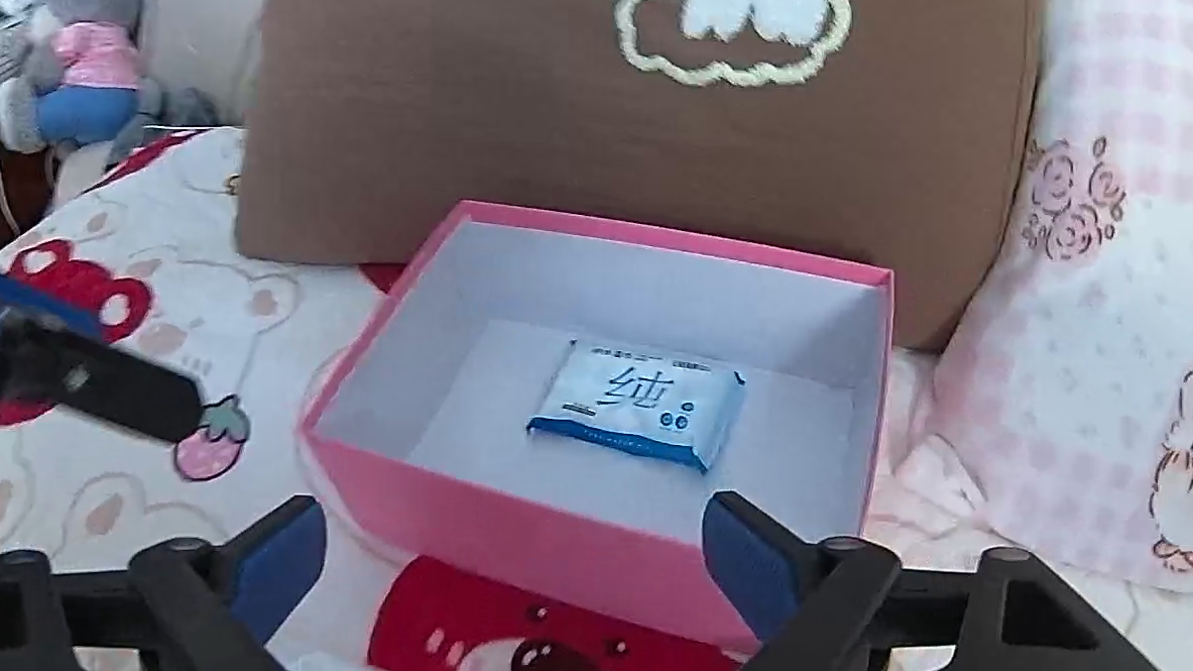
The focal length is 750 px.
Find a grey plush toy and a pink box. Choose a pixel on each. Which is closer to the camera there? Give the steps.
Grey plush toy: pixel (75, 93), depth ≈ 95.5 cm
Pink box: pixel (522, 512), depth ≈ 33.6 cm
Depths: 33.6 < 95.5
Answer: pink box
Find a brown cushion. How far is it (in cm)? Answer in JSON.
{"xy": [461, 37], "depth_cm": 50.3}
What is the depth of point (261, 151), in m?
0.619
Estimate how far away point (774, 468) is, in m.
0.439
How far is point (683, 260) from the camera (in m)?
0.454
